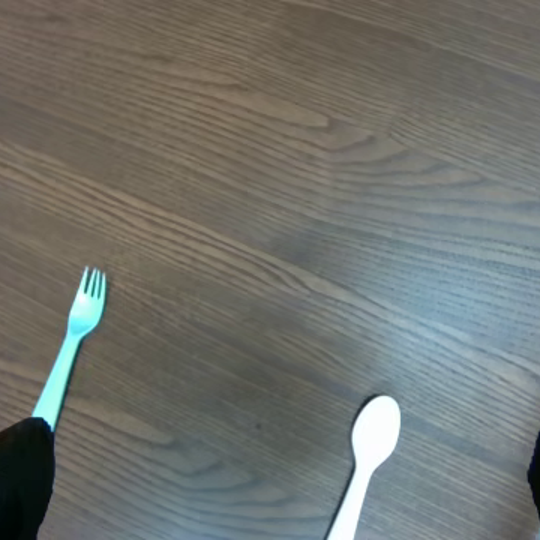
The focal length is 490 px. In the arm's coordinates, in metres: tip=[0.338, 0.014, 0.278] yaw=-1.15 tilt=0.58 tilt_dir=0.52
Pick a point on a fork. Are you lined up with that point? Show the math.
Fork: at (90, 294)
Spot straight below the gripper: (318, 359)
Error right in the picture ≈ -0.182 m
Error up in the picture ≈ 0.048 m
Picture right, in the arm's axes = (cos(yaw), sin(yaw)) = (cos(-1.15), sin(-1.15)) = (0.408, -0.913)
Picture up, in the arm's axes = (-sin(yaw), cos(yaw)) = (0.913, 0.408)
Move = error right × picture right + error up × picture up = -0.182 × (0.408, -0.913) + 0.048 × (0.913, 0.408) = (-0.030, 0.186) m
Target = tip + move = (0.338, 0.014) + (-0.030, 0.186) = (0.308, 0.200) m
Length of the move = √((-0.030)² + 0.186²) = 0.188 m
Lined up (within 0.02 m)? 0.188 ≥ 0.02, so no
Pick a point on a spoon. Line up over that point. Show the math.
Spoon: at (377, 426)
Spot straight below the gripper: (318, 359)
Error right in the picture ≈ 0.044 m
Error up in the picture ≈ -0.048 m
Picture right, in the arm's axes = (cos(yaw), sin(yaw)) = (cos(-1.15), sin(-1.15)) = (0.408, -0.913)
Picture up, in the arm's axes = (-sin(yaw), cos(yaw)) = (0.913, 0.408)
Move = error right × picture right + error up × picture up = 0.044 × (0.408, -0.913) + (-0.048) × (0.913, 0.408) = (-0.026, -0.060) m
Target = tip + move = (0.338, 0.014) + (-0.026, -0.060) = (0.312, -0.046) m
Length of the move = √((-0.026)² + (-0.060)²) = 0.065 m
Already lined up (within 0.02 m)? 0.065 ≥ 0.02, so no
